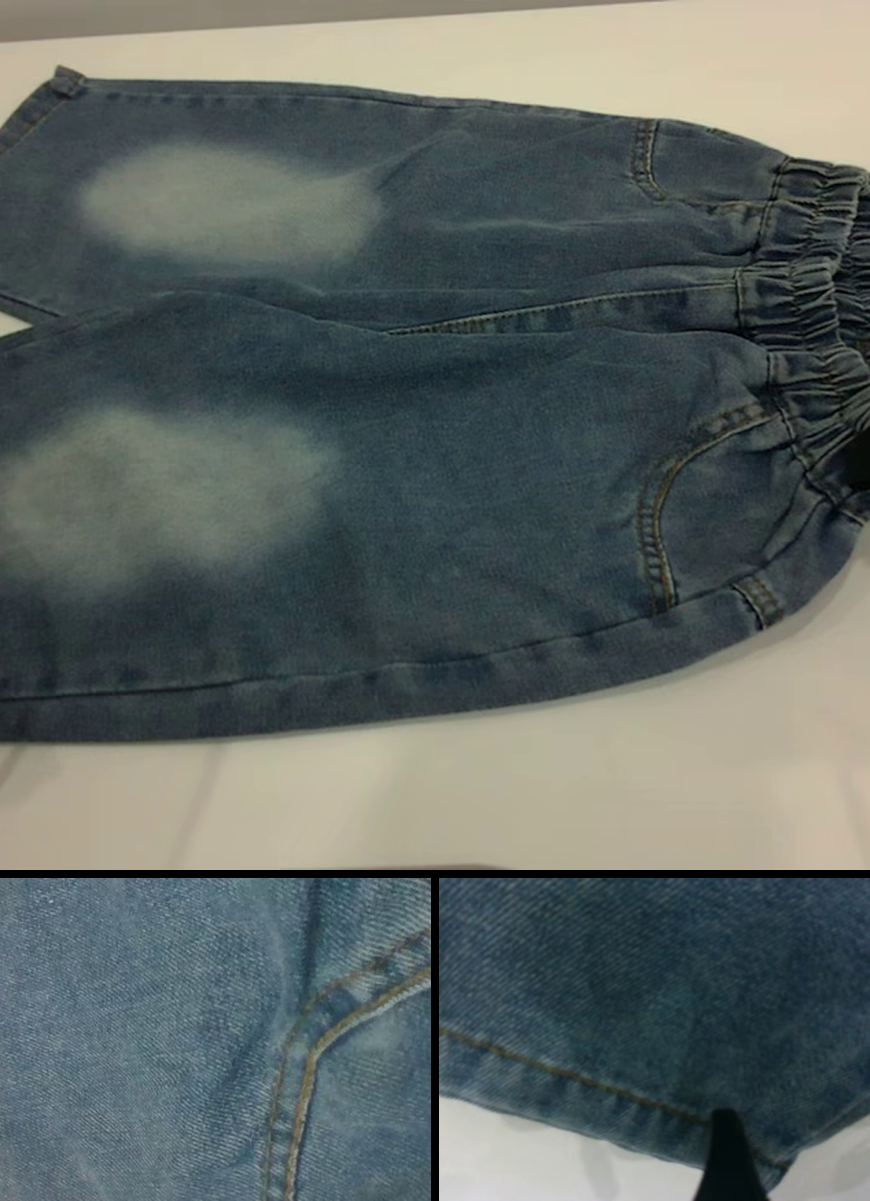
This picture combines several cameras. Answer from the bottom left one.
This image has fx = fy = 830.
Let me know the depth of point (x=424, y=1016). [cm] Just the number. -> 18.6
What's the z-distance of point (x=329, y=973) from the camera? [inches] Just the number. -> 8.0
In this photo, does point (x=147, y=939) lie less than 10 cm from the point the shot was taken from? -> No
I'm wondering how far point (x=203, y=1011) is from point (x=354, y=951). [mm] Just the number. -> 58
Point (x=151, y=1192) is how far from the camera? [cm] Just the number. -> 26.6
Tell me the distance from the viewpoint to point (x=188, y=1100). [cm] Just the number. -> 24.6
